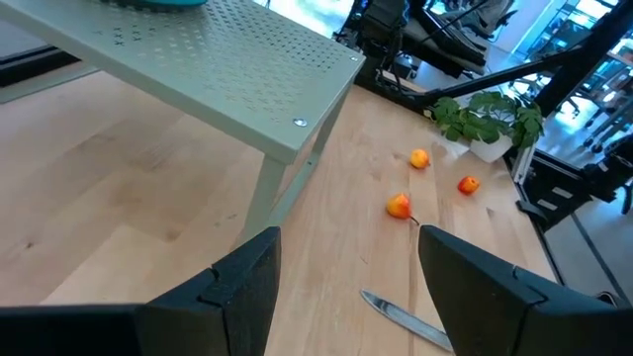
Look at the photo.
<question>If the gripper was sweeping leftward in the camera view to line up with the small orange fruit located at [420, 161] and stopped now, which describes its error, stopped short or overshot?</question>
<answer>Overshot.</answer>
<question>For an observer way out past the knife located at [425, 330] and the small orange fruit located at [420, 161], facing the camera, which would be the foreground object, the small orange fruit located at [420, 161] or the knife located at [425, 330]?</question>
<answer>The small orange fruit.</answer>
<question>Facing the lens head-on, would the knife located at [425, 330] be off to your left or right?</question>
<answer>Left.</answer>
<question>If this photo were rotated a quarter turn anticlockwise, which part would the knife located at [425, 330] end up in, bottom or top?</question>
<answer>Top.</answer>
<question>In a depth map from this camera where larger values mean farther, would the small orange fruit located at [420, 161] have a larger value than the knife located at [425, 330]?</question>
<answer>Yes.</answer>
